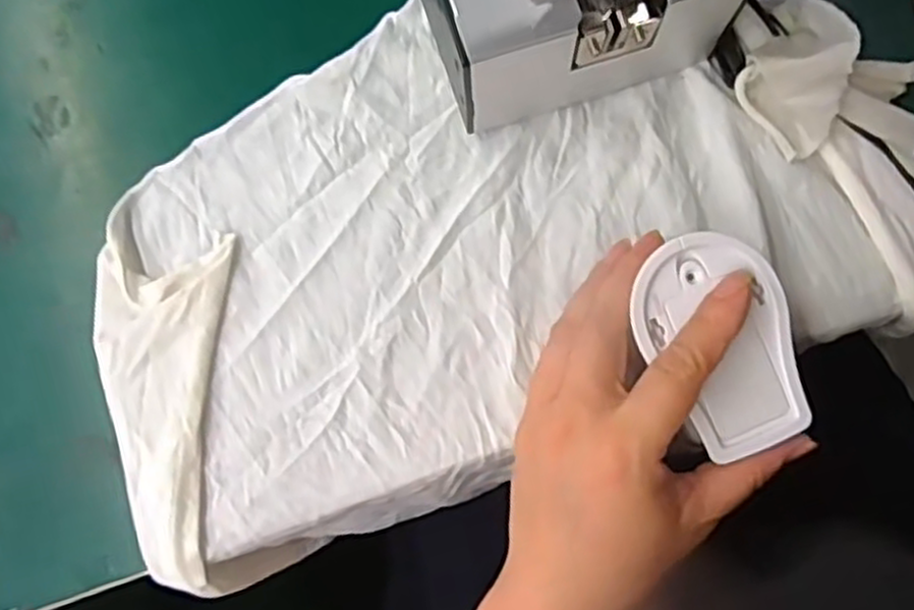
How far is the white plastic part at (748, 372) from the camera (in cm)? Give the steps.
Opposite edges: (678, 236), (761, 451)
Actual size ≈ 9.2 cm
Size in the image = √((761 − 678)² + (451 − 236)²) = 230 px
Focal length ≈ 780 px
Distance = focal length × actual size / size in the image = 780 × 9.2 / 230 = 31.2 cm
